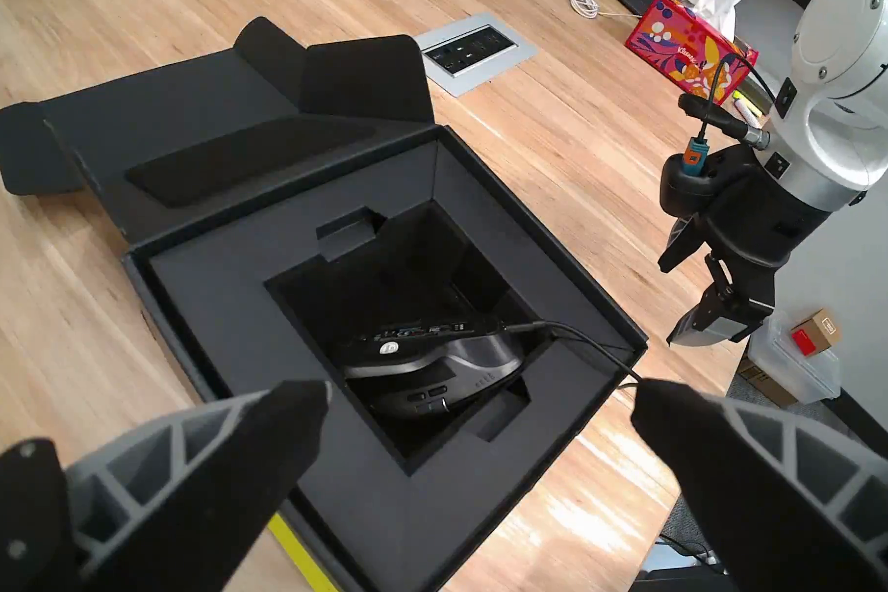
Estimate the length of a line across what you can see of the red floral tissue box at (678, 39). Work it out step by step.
Actual size ≈ 22.4 cm
Edge pixels: (644, 14), (738, 84)
Size in pixels = √((738 - 644)² + (84 - 14)²) = 117 px
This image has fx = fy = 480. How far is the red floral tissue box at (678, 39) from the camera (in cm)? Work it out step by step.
Depth = focal length · actual size / size in pixels = 480 · 22.4 / 117 = 91.9 cm
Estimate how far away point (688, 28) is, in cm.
85.4
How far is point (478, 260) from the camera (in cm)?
30.8
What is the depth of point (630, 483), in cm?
41.6
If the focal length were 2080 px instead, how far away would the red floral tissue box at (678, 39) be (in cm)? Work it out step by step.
Depth = focal length · actual size / size in pixels = 2080 · 22.4 / 117 = 398.2 cm
